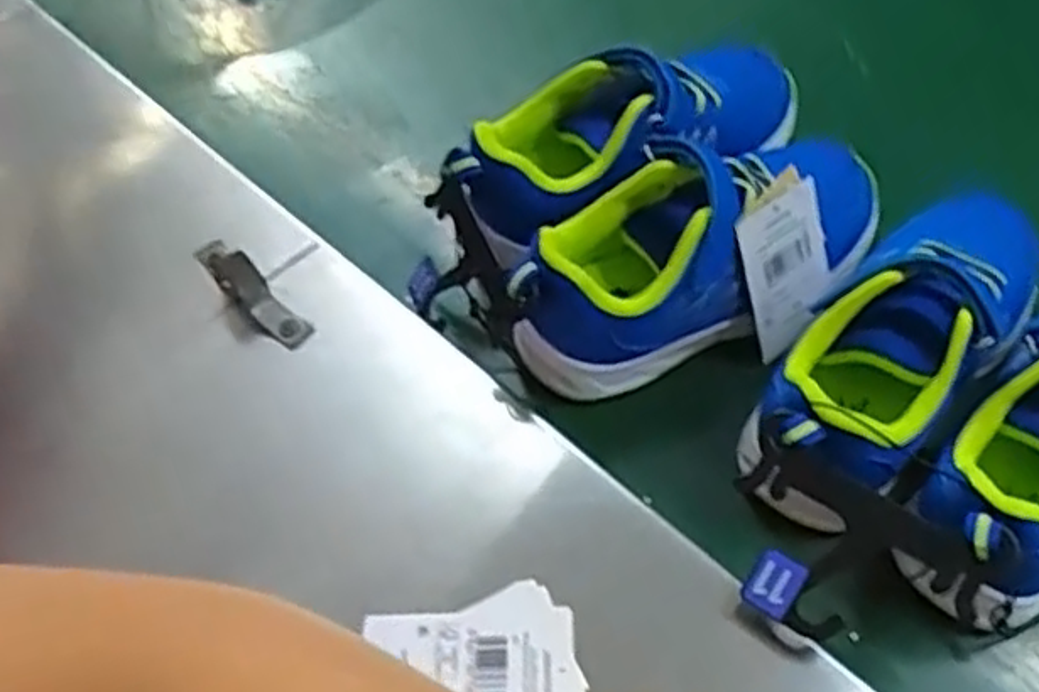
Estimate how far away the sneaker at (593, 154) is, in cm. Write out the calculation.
Edges: (468, 203), (781, 63)
Physical size across the line of sight ≈ 17.4 cm
Size in pixels = sqrt((781 - 468)^2 + (203 - 63)^2) = 343 px
Focal length ≈ 990 px
Distance = focal length * physical size / size in pixels = 990 * 17.4 / 343 = 50.2 cm
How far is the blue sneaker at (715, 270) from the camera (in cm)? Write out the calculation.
Edges: (506, 293), (878, 205)
Physical size across the line of sight ≈ 17.8 cm
Size in pixels = sqrt((878 - 506)^2 + (293 - 205)^2) = 382 px
Distance = focal length * physical size / size in pixels = 990 * 17.8 / 382 = 46.1 cm
